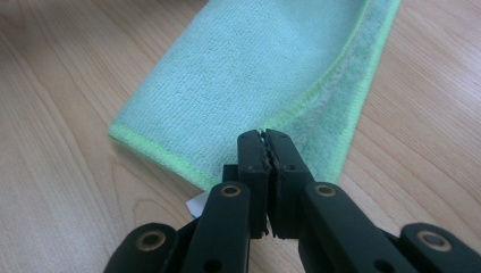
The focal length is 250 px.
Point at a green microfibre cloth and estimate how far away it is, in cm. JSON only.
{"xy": [268, 65], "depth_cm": 16.2}
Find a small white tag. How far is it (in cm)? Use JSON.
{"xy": [195, 204], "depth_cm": 12.7}
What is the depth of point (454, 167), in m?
0.136
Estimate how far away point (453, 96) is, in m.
0.156
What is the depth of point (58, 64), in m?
0.173
